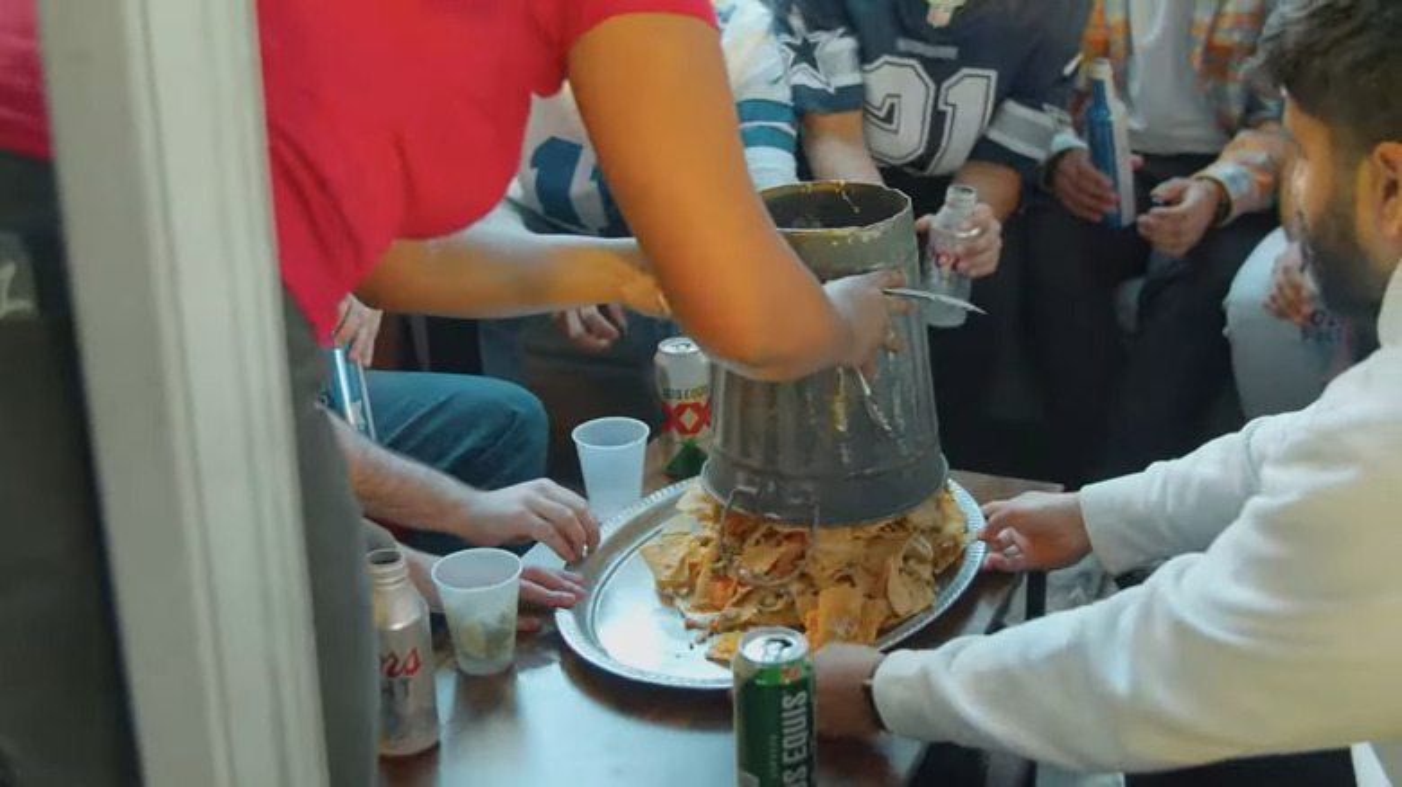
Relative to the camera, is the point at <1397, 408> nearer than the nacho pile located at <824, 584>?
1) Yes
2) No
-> 1) Yes
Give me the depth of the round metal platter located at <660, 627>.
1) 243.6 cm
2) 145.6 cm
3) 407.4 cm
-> 1) 243.6 cm
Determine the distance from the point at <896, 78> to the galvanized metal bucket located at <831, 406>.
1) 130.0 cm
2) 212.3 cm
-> 1) 130.0 cm
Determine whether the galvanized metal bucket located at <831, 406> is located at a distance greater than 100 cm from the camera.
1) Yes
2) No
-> 1) Yes
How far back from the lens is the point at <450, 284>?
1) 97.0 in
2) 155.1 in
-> 1) 97.0 in
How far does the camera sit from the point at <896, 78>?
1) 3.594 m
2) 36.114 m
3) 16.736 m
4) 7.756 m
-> 1) 3.594 m
